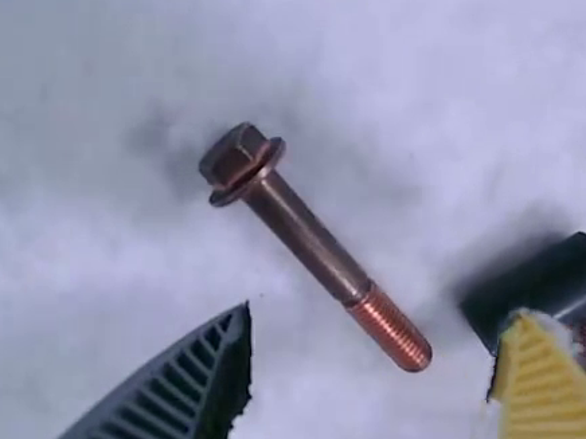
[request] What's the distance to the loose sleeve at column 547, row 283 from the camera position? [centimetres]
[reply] Depth: 13.6 centimetres.
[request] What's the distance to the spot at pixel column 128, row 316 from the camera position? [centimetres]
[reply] Depth: 14.2 centimetres.
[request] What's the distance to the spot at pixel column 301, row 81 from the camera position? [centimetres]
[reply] Depth: 12.7 centimetres.
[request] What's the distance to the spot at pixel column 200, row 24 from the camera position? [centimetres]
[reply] Depth: 12.2 centimetres.
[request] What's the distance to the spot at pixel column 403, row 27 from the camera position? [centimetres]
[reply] Depth: 12.4 centimetres.
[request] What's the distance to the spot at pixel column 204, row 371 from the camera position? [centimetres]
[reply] Depth: 10.6 centimetres.
